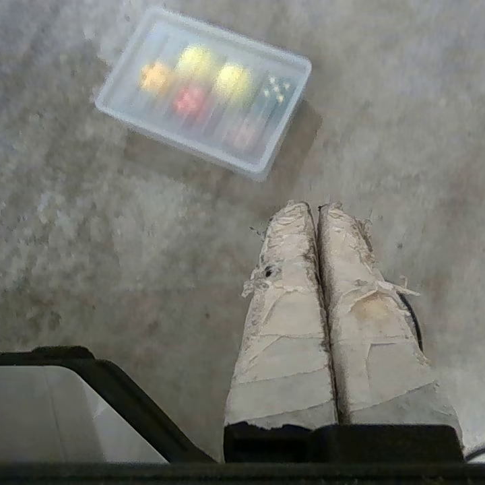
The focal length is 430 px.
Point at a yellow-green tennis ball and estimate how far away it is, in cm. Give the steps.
Location: (196, 66)
Endpoints: (177, 61), (213, 61)
Size in the image = 213 - 177 = 36 px
True size ≈ 5.3 cm
Depth = focal length × true size / size in the image = 430 × 5.3 / 36 = 63.3 cm
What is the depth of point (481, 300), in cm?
59.6
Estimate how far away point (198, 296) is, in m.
0.63
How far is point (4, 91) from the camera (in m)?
0.71
